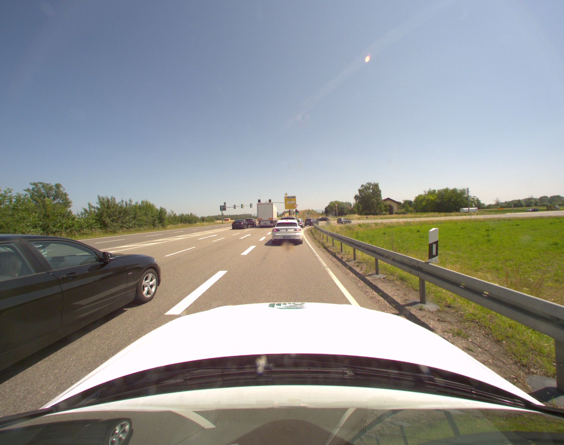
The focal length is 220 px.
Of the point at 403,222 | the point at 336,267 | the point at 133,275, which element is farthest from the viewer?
the point at 403,222

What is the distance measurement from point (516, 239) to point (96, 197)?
4752 centimetres

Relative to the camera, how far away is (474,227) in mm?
39345

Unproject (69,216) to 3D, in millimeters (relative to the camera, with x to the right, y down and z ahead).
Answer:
(-21349, -555, 22559)

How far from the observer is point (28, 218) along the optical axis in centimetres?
1998

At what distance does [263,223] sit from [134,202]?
20013mm

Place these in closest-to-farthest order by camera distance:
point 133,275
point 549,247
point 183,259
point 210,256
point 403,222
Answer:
1. point 133,275
2. point 183,259
3. point 210,256
4. point 549,247
5. point 403,222

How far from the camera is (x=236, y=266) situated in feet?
23.5

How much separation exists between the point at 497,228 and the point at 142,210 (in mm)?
56319

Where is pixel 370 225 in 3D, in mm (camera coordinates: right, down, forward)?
(18550, 590, 46774)

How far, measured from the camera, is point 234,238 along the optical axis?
706 inches

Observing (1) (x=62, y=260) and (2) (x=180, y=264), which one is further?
(2) (x=180, y=264)

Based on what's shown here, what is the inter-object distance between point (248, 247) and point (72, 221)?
72.5 feet

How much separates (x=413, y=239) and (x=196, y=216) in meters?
48.7

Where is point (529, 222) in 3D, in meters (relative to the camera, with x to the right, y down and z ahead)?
(47.90, -0.03, 43.06)

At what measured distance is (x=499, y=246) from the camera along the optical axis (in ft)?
66.1

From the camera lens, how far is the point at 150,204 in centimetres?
3705

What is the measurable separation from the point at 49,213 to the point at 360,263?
28.6 meters

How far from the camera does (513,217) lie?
173 feet

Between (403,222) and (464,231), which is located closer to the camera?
(464,231)

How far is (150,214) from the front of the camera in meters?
35.5

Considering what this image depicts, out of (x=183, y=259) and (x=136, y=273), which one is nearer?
(x=136, y=273)

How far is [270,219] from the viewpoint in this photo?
3529cm
